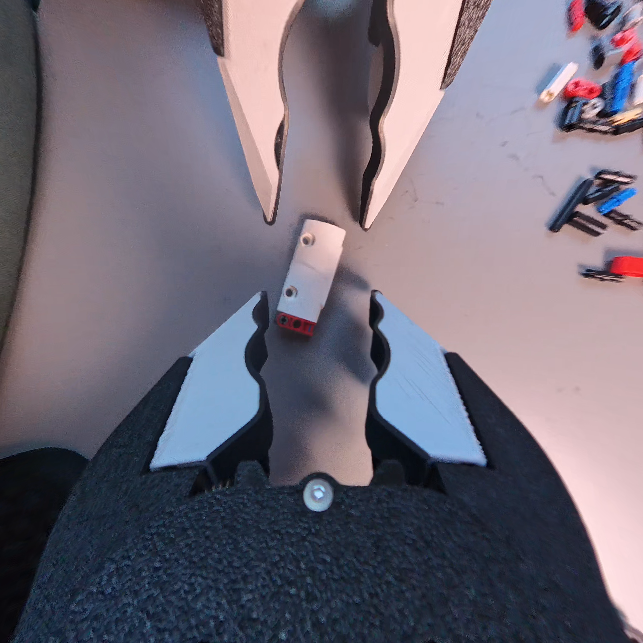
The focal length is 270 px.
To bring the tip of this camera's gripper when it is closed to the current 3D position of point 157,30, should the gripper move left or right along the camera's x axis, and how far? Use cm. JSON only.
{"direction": "left", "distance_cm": 11.1}

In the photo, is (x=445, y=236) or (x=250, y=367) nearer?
(x=250, y=367)

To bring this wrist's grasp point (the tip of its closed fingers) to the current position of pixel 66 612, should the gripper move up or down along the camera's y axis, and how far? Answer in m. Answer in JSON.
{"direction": "down", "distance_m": 0.058}

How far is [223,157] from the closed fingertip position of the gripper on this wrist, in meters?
0.114

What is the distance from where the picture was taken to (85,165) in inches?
7.42

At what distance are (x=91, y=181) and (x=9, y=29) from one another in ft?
0.350

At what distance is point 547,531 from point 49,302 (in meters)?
0.277

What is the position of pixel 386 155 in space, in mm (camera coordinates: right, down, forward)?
(29, -74, 121)

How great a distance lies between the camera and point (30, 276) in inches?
7.58

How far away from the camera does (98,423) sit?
0.596 ft

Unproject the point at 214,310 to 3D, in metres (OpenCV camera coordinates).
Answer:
(-0.069, -0.007, 0.173)

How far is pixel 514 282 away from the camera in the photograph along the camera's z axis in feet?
0.490

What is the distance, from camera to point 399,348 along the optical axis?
9.5 centimetres

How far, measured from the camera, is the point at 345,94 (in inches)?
6.46

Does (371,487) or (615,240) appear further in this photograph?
(615,240)

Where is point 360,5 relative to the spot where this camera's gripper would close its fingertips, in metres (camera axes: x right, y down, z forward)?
(0.023, -0.177, 0.011)

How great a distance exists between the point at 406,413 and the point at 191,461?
0.176 ft

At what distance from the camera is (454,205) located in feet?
0.506

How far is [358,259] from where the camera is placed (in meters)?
0.161

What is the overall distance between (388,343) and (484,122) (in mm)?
149

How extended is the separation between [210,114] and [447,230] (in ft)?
0.552

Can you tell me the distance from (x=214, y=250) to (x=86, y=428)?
0.489 ft

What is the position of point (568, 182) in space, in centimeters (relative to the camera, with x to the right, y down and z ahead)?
(13.4, -7.5, 14.6)

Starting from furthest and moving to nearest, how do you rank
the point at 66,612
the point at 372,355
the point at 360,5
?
1. the point at 360,5
2. the point at 372,355
3. the point at 66,612

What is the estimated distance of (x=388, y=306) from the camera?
0.120 metres

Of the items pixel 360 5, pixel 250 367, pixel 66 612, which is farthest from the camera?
pixel 360 5

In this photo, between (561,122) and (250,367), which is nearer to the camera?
(250,367)
